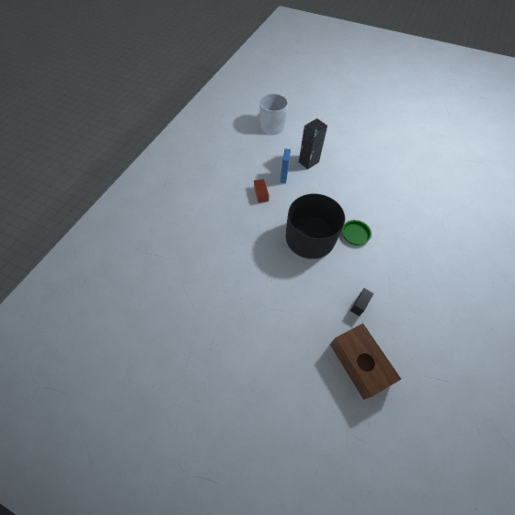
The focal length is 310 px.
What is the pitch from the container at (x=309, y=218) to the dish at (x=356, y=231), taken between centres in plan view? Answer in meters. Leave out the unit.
0.099
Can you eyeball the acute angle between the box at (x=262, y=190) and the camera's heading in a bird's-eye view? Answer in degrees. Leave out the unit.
13
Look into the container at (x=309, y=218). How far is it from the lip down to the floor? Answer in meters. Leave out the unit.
0.072
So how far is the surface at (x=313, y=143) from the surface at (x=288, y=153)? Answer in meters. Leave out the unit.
0.062
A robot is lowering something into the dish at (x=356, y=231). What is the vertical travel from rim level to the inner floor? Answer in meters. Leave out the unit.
0.008
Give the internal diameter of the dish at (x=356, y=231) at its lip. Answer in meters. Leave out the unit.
0.056
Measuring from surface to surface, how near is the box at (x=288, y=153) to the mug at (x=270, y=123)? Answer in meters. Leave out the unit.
0.131
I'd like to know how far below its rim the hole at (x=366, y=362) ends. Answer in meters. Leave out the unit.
0.021
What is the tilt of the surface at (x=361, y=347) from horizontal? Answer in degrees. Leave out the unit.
0
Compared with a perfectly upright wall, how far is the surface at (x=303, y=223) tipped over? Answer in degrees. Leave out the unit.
89
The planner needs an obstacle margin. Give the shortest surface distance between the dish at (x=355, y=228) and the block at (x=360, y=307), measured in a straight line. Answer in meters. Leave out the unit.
0.109
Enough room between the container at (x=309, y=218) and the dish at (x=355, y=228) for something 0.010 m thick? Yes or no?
yes
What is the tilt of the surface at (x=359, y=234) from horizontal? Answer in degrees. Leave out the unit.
0
